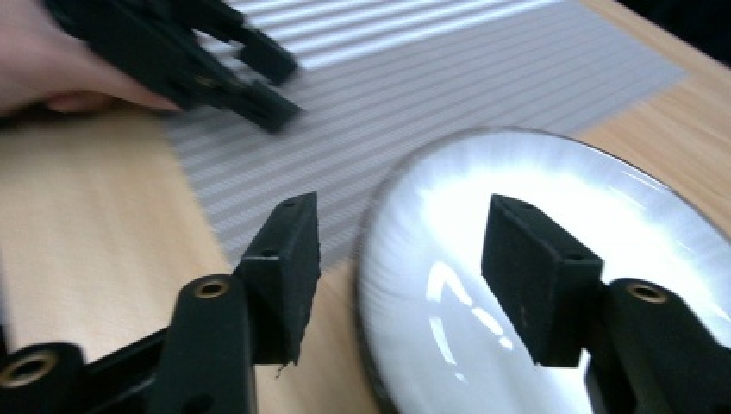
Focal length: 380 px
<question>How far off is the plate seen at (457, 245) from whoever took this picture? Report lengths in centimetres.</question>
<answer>20.0 cm.</answer>
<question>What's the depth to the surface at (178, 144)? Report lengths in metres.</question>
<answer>0.230 m.</answer>
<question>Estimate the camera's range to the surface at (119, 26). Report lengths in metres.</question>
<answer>0.169 m.</answer>
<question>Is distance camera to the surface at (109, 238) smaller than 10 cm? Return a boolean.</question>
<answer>False</answer>
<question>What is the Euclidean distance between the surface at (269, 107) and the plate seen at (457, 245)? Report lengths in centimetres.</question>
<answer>13.3 cm.</answer>
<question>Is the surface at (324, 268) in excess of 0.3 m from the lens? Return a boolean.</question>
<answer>False</answer>
